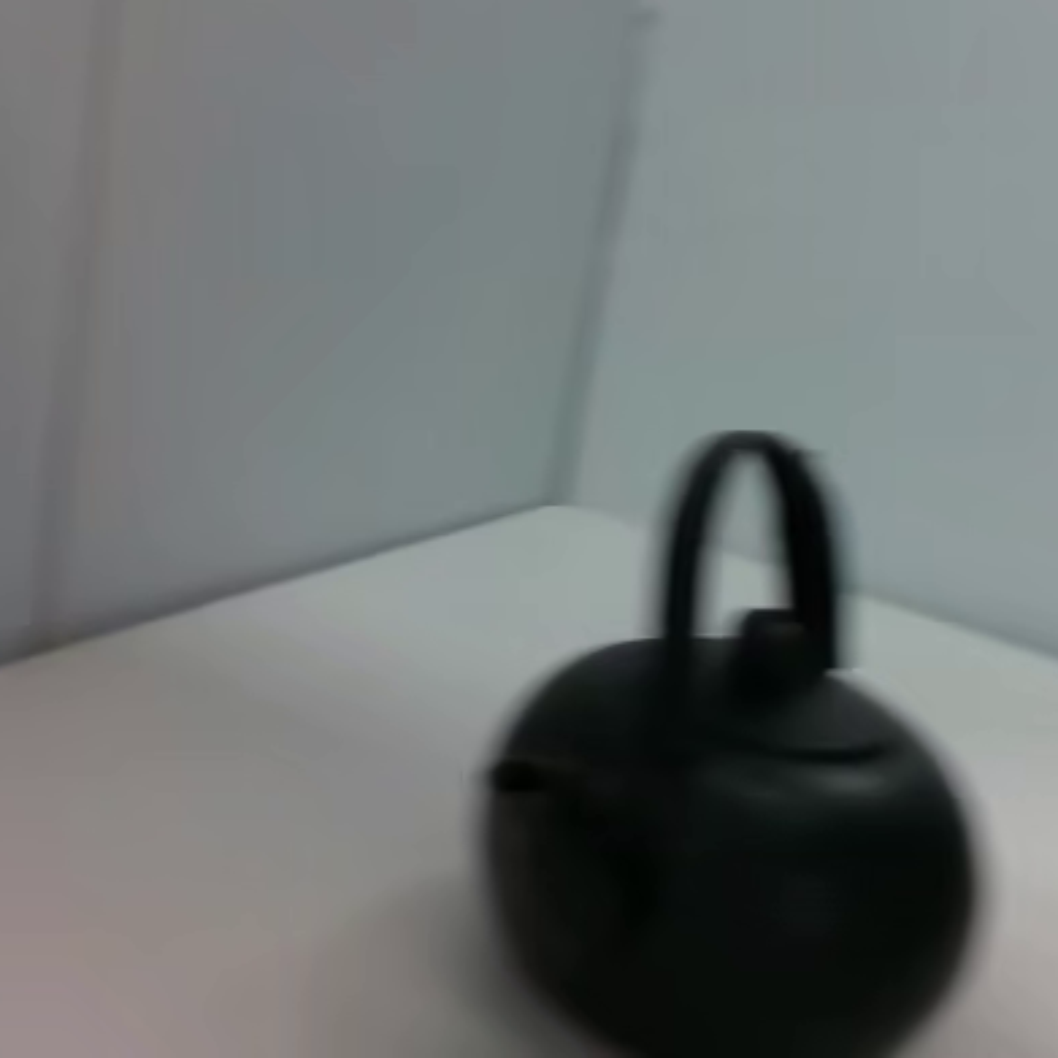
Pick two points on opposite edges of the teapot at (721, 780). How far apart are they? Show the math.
True size ≈ 11.3 cm
Edges: (488, 884), (886, 708)
Size in pixels = √((886 − 488)² + (884 − 708)²) = 435 px
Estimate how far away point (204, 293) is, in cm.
63.4
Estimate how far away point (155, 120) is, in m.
0.585
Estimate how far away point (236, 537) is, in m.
0.690
